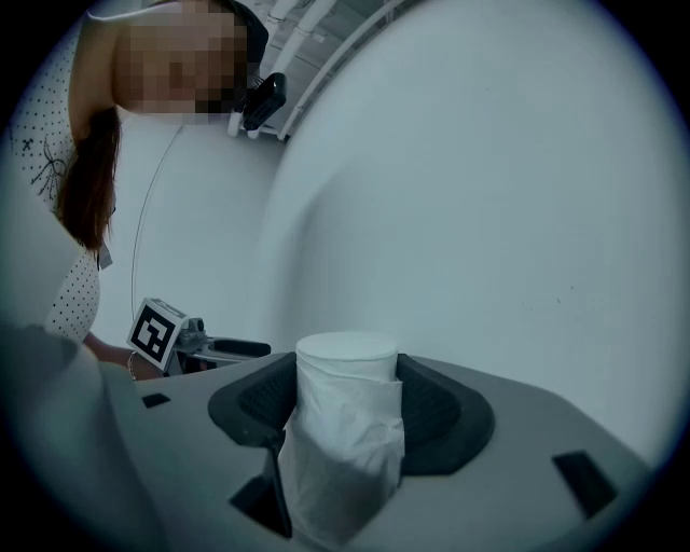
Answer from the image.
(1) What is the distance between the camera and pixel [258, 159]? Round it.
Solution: About 41 inches.
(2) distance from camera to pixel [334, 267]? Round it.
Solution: About 8 inches.
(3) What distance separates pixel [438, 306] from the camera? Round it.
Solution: About 4 inches.
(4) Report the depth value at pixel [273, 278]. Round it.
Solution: About 18 inches.
